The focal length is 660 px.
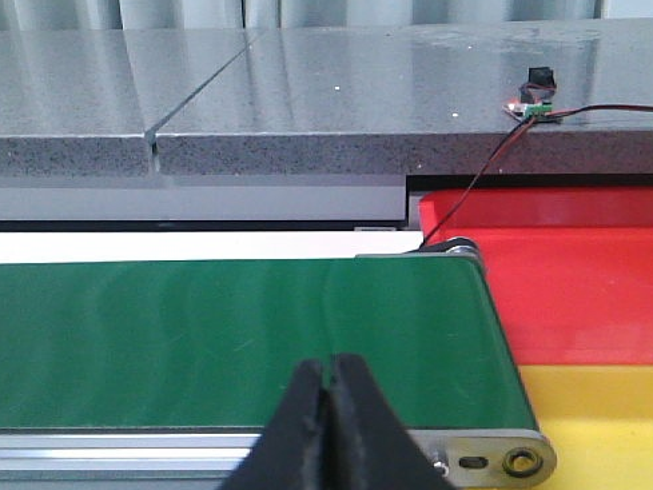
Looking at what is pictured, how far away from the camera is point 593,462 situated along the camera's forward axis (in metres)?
0.344

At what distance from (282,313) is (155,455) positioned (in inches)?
4.06

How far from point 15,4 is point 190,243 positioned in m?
0.864

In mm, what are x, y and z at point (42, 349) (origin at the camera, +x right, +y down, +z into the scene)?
(-144, 53, 337)

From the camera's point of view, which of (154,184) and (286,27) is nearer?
(154,184)

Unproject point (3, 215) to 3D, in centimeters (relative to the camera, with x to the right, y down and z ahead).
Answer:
(-30.8, -2.8, 63.0)

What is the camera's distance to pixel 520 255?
54.5 cm

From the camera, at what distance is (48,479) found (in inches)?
11.65

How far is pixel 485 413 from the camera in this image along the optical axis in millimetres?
281

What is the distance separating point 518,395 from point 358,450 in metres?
0.227

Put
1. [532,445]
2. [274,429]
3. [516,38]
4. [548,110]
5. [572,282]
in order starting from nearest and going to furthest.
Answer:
[274,429], [532,445], [572,282], [548,110], [516,38]

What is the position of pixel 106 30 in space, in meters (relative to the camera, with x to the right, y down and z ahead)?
(-0.394, -0.385, 1.174)

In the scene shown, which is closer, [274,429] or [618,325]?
[274,429]

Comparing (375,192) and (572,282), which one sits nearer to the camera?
(572,282)

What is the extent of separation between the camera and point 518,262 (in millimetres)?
536

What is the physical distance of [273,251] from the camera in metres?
0.576

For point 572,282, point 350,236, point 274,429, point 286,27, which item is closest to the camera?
point 274,429

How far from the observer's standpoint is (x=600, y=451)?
0.350m

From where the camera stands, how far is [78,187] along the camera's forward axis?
0.608 metres

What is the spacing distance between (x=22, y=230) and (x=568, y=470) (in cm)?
52.7

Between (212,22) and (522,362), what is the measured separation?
38.13 inches

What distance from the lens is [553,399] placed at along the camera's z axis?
1.217 ft

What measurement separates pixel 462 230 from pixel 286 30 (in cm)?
65.9
